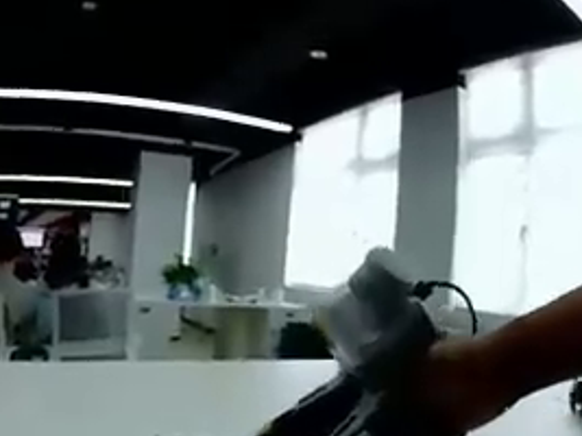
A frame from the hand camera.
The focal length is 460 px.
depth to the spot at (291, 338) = 3.11 m
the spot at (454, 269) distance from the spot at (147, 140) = 4.18 m
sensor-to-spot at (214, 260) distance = 6.56 m
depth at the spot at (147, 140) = 5.74 m
